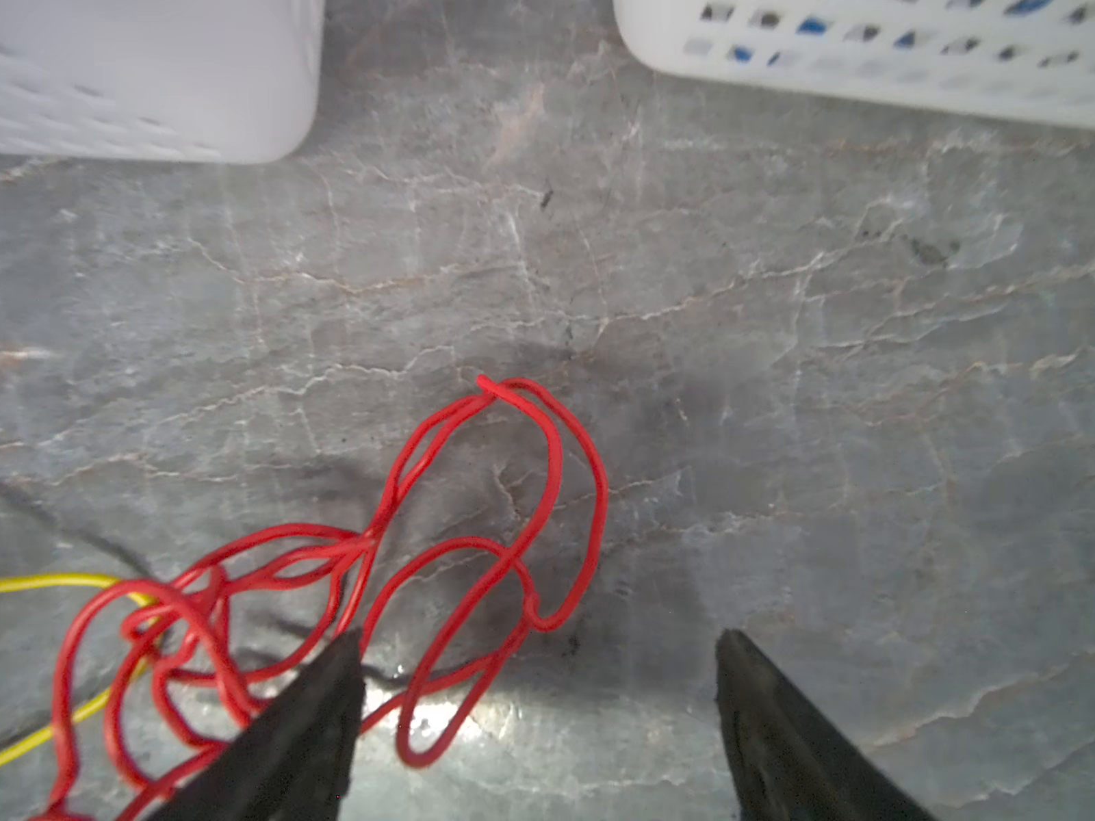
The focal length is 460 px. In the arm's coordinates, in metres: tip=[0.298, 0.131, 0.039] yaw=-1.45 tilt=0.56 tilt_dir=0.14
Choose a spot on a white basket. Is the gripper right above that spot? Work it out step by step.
White basket: at (1045, 61)
Going straight down, the gripper lands at: (534, 609)
Gap right in the picture ≈ 0.110 m
Gap up in the picture ≈ 0.116 m
Picture right, in the arm's axes = (cos(yaw), sin(yaw)) = (cos(-1.45), sin(-1.45)) = (0.121, -0.993)
Picture up, in the arm's axes = (-sin(yaw), cos(yaw)) = (0.993, 0.121)
Move = gap right × picture right + gap up × picture up = 0.110 × (0.121, -0.993) + 0.116 × (0.993, 0.121) = (0.128, -0.095) m
Goal = tip + move = (0.298, 0.131) + (0.128, -0.095) = (0.426, 0.036) m
Length of the move = √(0.128² + (-0.095)²) = 0.159 m
Lined up (within 0.02 m)? 0.159 ≥ 0.02, so no
